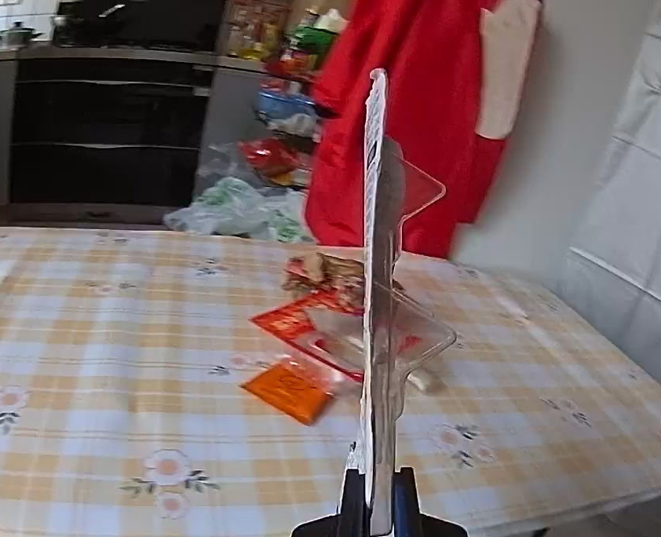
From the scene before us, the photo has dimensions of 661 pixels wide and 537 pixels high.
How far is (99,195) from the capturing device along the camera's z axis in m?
2.036

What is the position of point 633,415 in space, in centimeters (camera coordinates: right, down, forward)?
(42.5, 19.3, 56.0)

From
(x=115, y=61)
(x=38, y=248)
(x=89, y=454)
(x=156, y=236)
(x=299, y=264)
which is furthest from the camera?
(x=115, y=61)

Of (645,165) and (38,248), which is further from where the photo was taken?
(645,165)

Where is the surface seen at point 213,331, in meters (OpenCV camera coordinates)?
(-0.134, 0.068, 0.535)

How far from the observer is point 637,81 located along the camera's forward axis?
0.848m

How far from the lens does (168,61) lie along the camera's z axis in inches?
73.56

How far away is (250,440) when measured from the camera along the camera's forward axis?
1.277 feet

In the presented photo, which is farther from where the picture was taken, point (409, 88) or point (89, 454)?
point (409, 88)

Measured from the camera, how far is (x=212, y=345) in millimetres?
510

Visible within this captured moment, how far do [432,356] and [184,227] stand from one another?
1078 mm

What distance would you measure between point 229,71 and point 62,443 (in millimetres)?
1896

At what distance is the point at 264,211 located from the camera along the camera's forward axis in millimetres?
1435

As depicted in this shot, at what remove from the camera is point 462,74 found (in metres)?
0.764

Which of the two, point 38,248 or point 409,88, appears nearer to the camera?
point 38,248

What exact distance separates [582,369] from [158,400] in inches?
23.46

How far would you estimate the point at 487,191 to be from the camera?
2.807 ft

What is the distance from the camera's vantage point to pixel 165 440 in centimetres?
36.7

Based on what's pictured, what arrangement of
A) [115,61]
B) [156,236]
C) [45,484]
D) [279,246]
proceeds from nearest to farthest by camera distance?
[45,484]
[156,236]
[279,246]
[115,61]

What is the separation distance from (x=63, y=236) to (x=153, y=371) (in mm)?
390

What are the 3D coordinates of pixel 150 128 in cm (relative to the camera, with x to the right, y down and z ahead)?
(-79.5, -64.1, 198.1)

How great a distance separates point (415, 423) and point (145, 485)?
0.267 metres

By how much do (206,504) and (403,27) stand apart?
2.453 ft
